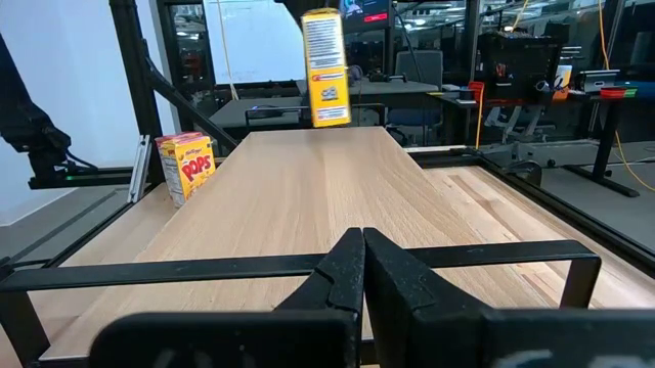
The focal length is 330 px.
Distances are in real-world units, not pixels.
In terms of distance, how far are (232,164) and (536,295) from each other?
339mm

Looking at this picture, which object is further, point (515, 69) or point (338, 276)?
point (515, 69)

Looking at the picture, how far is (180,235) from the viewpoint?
0.677 feet

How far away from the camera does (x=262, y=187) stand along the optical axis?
0.920 ft

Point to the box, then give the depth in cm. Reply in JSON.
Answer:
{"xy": [325, 65], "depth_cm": 36.8}

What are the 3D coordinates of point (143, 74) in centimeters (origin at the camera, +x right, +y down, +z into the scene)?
(-38.0, -22.6, 66.8)

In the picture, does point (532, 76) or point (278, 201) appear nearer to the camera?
point (278, 201)

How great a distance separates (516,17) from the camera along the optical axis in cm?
333.3

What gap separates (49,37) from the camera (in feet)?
8.886

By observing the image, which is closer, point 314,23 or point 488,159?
point 314,23

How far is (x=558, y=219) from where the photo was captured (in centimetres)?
50.7

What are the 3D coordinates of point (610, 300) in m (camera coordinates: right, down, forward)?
(0.292, 0.121, 0.342)

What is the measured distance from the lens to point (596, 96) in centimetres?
238.6

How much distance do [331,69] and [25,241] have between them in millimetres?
3099

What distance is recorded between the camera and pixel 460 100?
2523 millimetres

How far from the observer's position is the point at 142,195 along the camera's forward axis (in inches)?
26.60

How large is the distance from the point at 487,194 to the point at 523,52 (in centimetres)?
207.6

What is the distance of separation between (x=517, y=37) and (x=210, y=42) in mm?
2601
